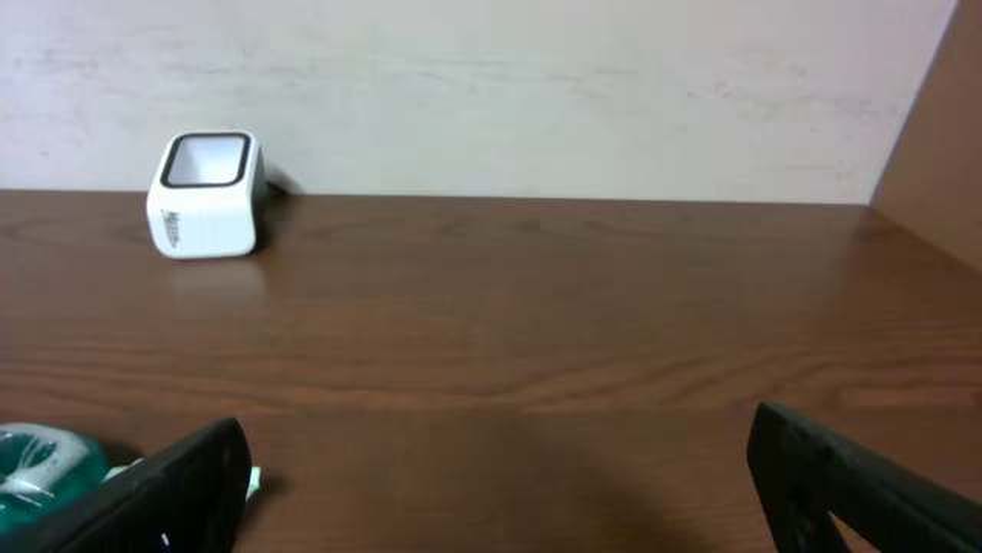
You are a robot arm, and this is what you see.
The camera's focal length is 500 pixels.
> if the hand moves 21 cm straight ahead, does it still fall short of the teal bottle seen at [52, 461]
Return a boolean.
false
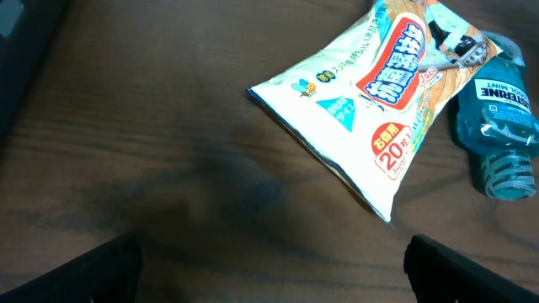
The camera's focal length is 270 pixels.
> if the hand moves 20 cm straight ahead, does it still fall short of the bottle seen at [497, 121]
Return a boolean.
false
